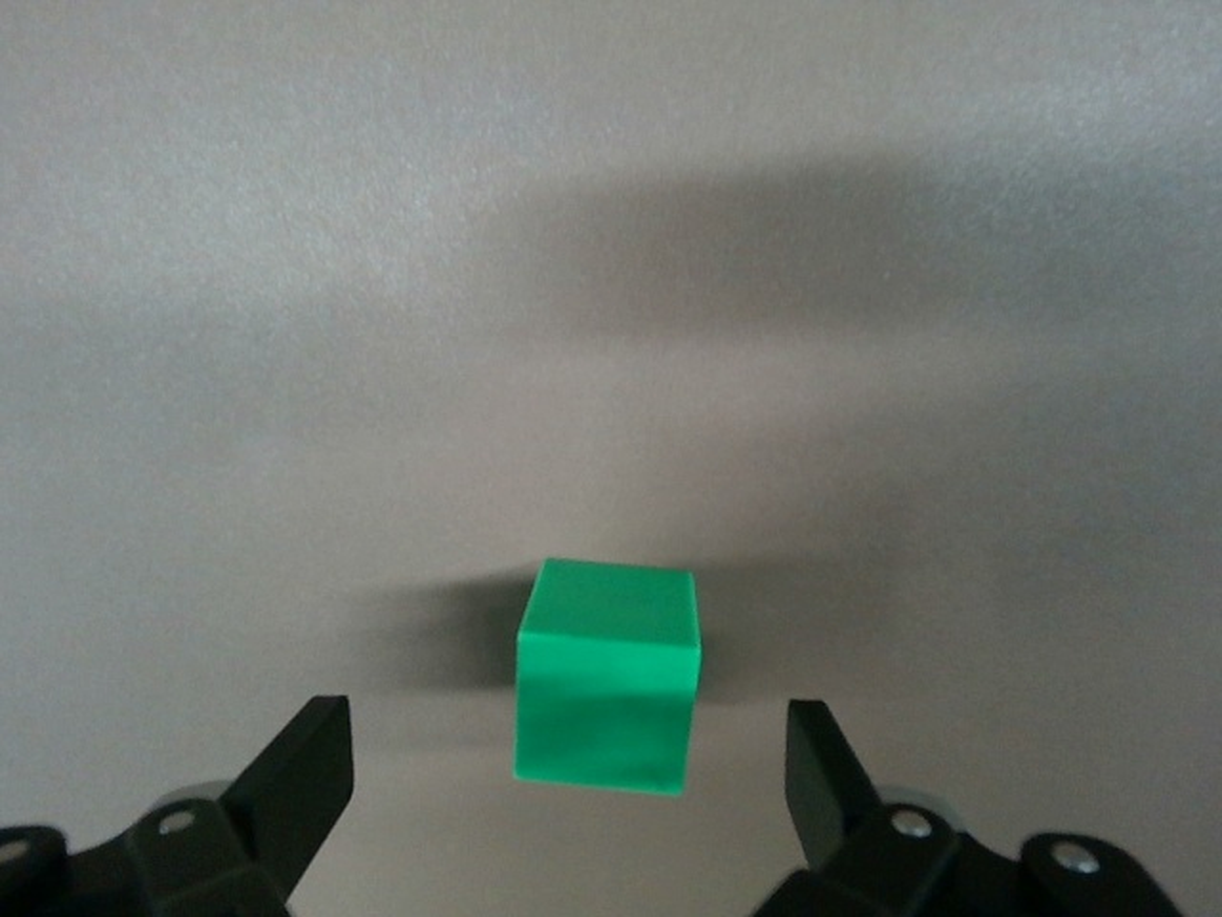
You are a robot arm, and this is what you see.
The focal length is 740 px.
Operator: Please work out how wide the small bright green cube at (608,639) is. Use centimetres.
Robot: 3.3 cm
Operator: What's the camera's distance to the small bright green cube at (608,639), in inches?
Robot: 5.3 in
